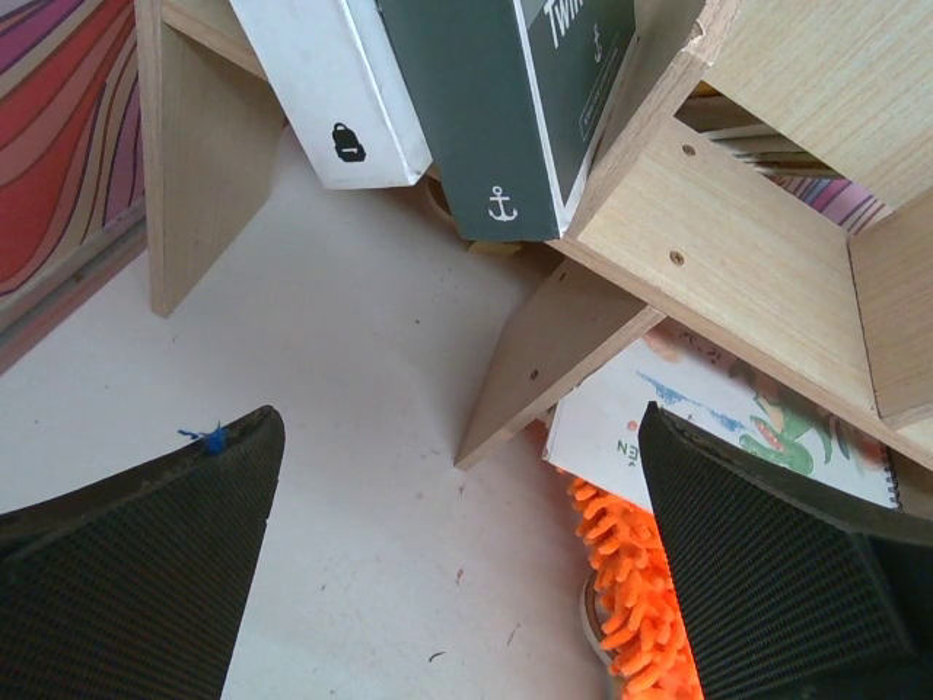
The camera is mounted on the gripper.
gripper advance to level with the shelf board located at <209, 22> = 0.158 m.
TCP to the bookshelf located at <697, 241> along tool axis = 0.146 m.
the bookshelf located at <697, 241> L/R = Right.
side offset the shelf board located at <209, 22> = 0.098 m left.
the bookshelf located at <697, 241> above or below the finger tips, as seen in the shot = Above.
